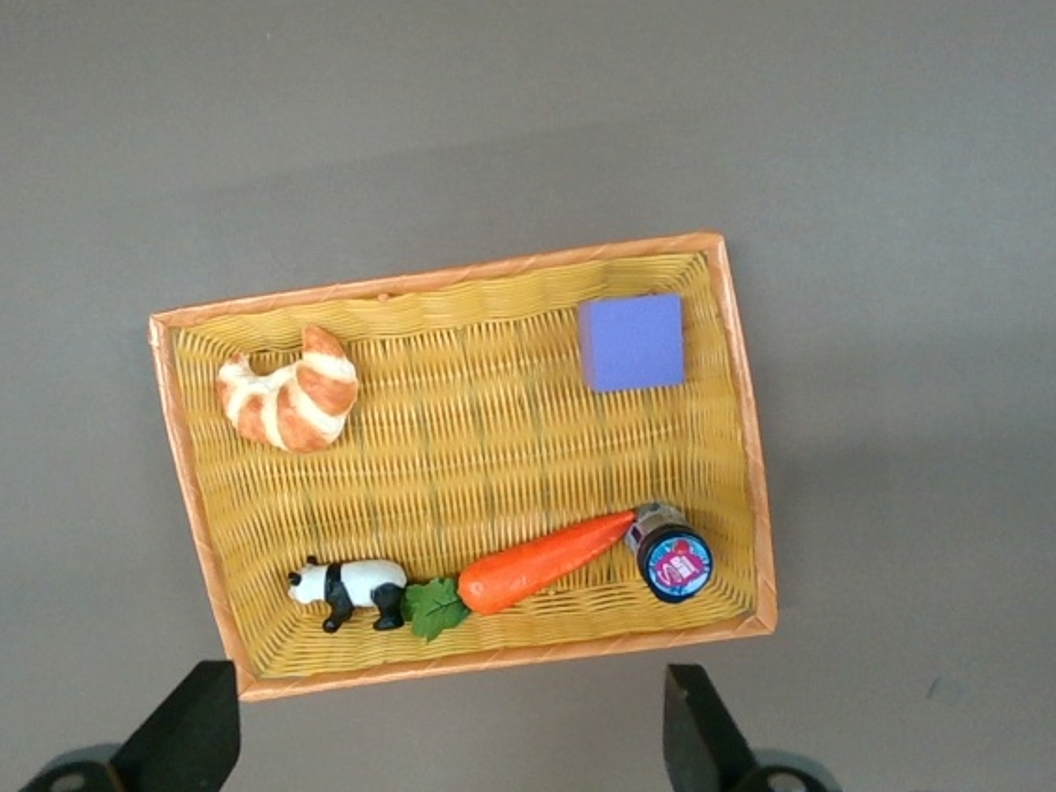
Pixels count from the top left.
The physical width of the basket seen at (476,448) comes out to 27.6 cm.
